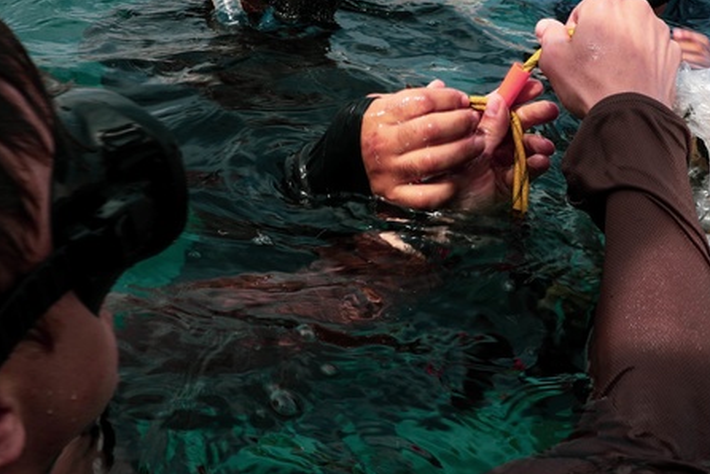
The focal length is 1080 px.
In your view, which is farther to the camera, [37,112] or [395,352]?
[395,352]

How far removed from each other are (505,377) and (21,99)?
1.41 meters

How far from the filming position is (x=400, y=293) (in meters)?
2.61

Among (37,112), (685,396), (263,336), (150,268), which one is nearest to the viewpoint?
(37,112)

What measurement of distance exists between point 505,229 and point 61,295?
1710 millimetres

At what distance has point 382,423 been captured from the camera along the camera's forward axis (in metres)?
2.21

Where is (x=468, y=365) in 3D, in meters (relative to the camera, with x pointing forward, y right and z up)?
(2.42, 0.26, -0.29)

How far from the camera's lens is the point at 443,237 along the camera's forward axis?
9.17ft

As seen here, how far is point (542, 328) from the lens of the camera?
8.48 feet

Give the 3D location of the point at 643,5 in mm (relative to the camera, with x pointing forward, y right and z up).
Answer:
(2238, 605, 485)

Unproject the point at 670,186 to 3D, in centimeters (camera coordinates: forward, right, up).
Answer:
(196, 58, 9)

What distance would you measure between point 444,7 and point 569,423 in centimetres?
320

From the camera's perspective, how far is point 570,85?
2229mm

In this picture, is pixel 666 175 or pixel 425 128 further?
pixel 425 128

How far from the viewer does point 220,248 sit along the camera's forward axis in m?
2.94

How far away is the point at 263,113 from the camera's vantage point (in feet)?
12.1

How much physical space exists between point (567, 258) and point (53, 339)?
1.78 metres

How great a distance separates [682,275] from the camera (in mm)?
1879

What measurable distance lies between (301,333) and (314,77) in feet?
5.92

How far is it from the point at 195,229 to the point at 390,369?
0.92 meters

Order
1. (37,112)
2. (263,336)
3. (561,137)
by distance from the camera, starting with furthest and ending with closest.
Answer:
(561,137), (263,336), (37,112)

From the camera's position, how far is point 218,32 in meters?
4.40

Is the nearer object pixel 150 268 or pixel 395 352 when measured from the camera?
pixel 395 352
